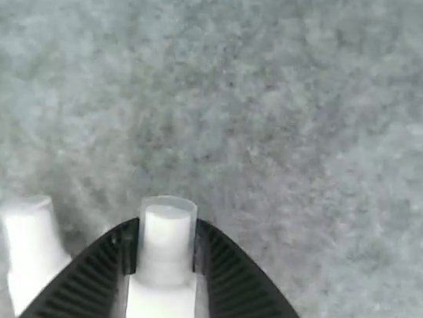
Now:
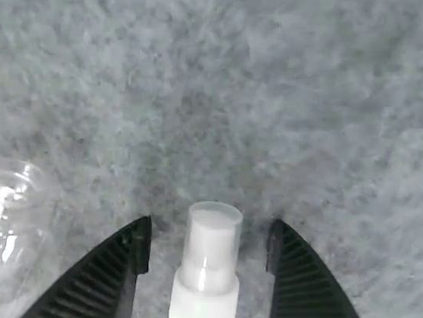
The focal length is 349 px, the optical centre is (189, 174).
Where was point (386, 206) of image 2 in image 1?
[193, 173]
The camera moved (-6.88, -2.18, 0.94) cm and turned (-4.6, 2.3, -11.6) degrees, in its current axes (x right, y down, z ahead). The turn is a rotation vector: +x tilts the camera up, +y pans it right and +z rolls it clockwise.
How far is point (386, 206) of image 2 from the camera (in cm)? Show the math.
Same point in image 1: (193, 173)
Lens distortion: small
With the camera's turn undone = (193, 173) rotated by (4.6, -2.3, 11.6) degrees = (182, 145)
Disparity in x = 182 - 386 = -204 px
Pixels from centre = 182 - 189 = -7 px
Depth = (focal length × move right - pixels from centre × move ahead) / disparity = (349 × (-6.88) - (-7) × 0.94) / (-204) = (-2401.12 - (-6.58)) / (-204) = -2394.54 / (-204) = 11.7 cm
